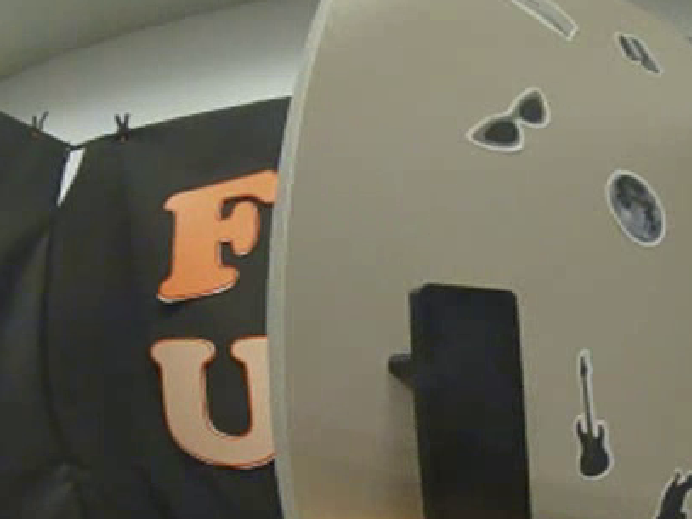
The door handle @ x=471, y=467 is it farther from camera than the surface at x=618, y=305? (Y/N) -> N
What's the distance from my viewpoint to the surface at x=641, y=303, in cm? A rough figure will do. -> approximately 16 cm
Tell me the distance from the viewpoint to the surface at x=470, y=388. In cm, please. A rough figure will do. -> approximately 11 cm
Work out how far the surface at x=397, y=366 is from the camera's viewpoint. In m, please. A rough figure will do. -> approximately 0.13 m
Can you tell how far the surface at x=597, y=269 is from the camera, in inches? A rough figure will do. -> approximately 6 in
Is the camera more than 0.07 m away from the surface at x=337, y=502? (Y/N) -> Y
